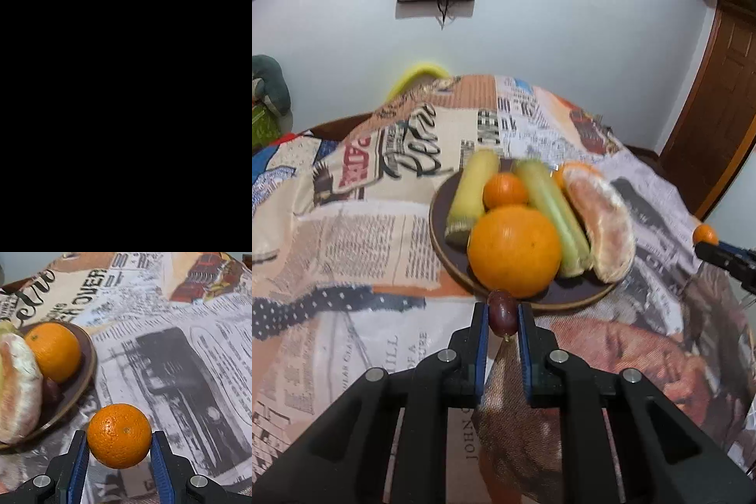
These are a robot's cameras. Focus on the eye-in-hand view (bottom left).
<question>Determine the physical width of the small orange at (118, 435). I need it in mm. Answer in JSON.</question>
<answer>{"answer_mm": 33}</answer>
<question>Quick one: depth of the small orange at (118, 435), in mm? Answer in JSON.</question>
<answer>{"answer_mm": 105}</answer>
